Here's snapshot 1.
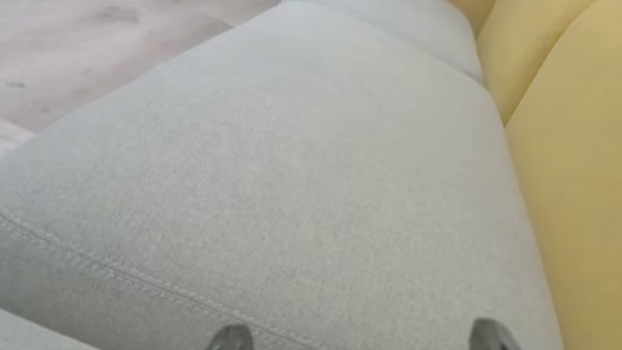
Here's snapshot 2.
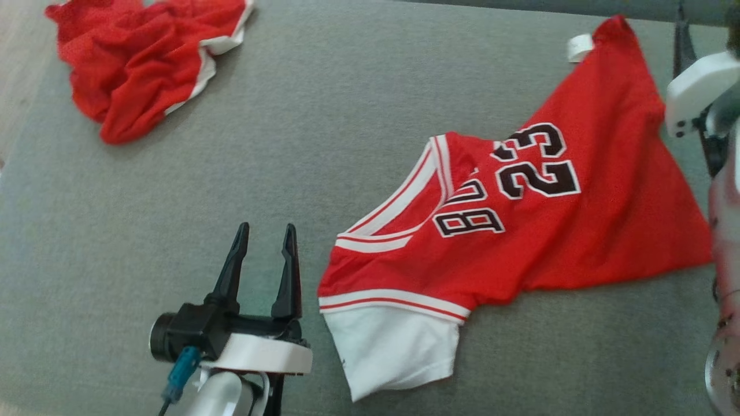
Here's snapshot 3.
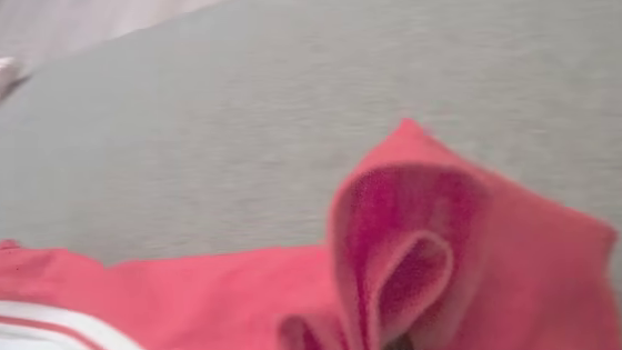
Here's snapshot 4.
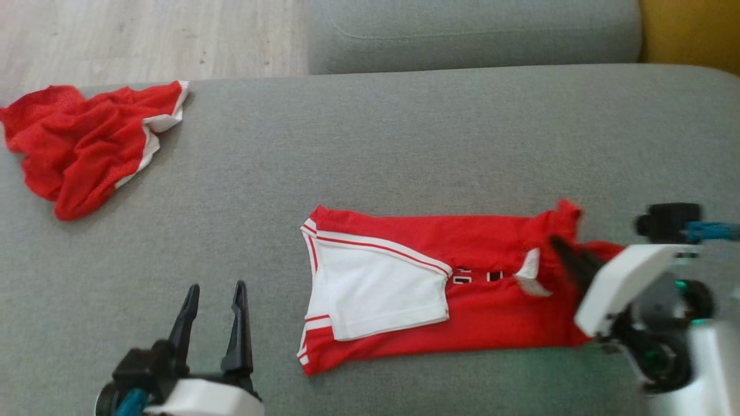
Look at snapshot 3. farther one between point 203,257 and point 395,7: point 395,7
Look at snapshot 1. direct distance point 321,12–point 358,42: 17 centimetres
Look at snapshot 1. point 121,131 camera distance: 51 centimetres
